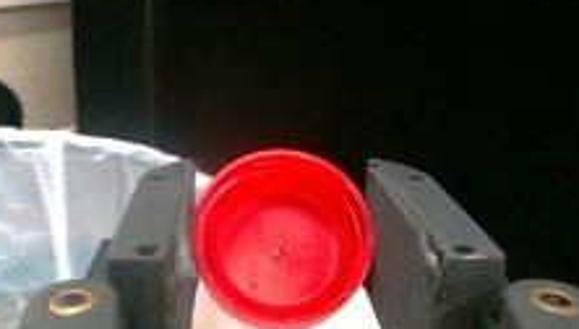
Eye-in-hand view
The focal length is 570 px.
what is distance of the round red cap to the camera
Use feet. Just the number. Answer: 0.3
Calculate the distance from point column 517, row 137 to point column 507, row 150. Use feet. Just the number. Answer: 0.1
